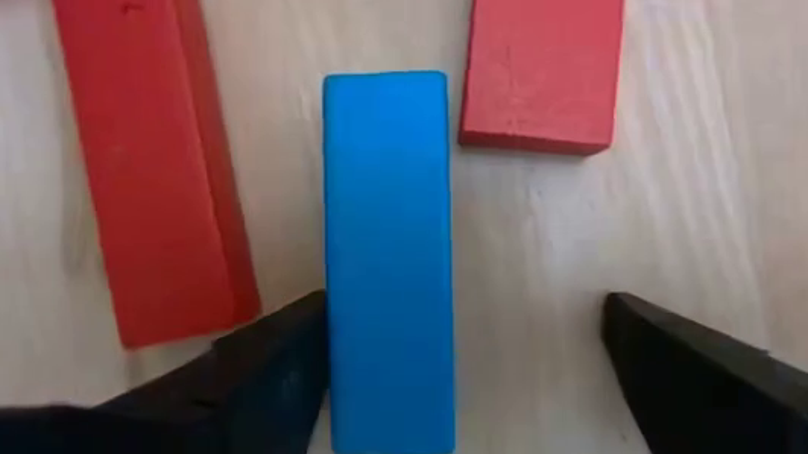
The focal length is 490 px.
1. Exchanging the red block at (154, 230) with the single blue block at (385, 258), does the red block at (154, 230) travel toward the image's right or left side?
right
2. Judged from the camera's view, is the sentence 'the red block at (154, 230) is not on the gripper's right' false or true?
true
